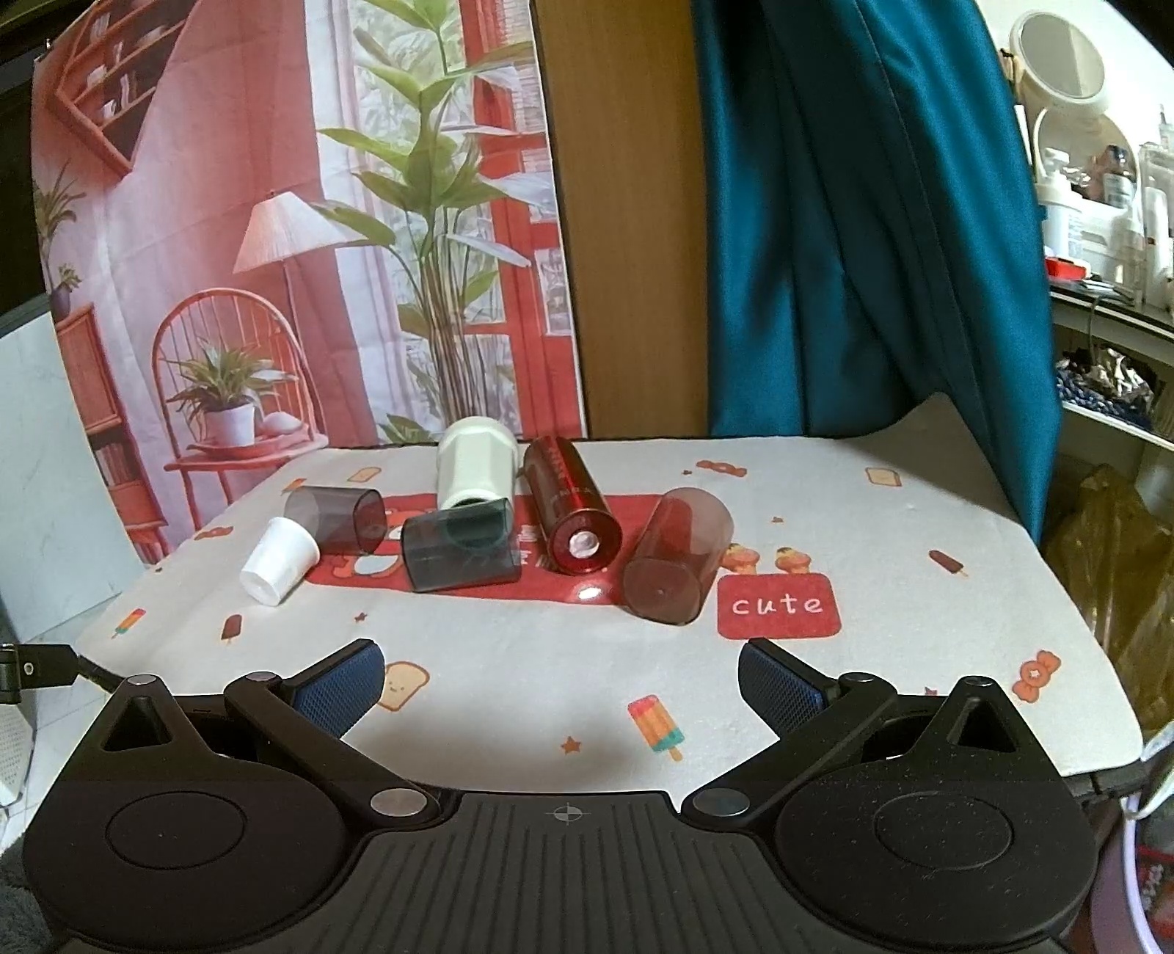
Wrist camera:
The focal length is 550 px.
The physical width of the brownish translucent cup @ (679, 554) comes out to 61mm.
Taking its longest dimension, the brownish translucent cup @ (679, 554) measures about 110mm.
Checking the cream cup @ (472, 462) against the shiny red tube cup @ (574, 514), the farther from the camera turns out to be the cream cup.
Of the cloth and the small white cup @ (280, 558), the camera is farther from the small white cup.
